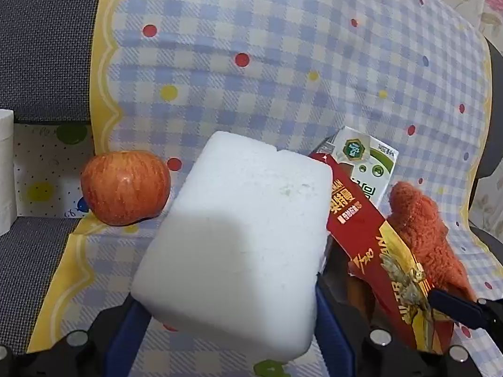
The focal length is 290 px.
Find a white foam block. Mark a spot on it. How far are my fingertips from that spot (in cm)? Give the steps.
Where the fingertips would meet: at (227, 286), depth: about 13.1 cm
White foam block: at (234, 242), depth: about 10.8 cm
Forward = object depth - fingertip depth = 10.8 - 13.1 = -2.3 cm
Right of the fingertips: about 0.3 cm
Down from the fingertips: about -2.3 cm
Total distance = sqrt(forward^2 + right^2 + down^2) = sqrt((-2.3)^2 + 0.3^2 + (-2.3)^2) = 3.3 cm
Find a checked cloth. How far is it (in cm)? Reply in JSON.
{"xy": [229, 35], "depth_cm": 21.5}
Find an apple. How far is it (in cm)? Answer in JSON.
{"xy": [126, 188], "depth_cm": 22.2}
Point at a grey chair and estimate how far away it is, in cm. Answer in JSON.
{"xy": [27, 3], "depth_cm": 15.6}
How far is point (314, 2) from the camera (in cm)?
21.2
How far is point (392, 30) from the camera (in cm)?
25.1
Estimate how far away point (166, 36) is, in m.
0.205
